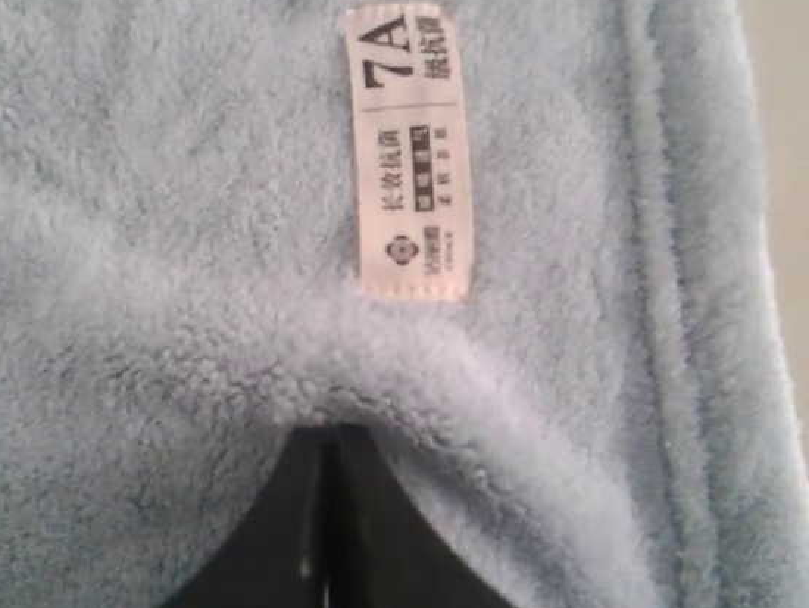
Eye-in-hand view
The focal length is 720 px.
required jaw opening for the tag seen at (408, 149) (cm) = 1.9
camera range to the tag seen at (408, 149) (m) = 0.119
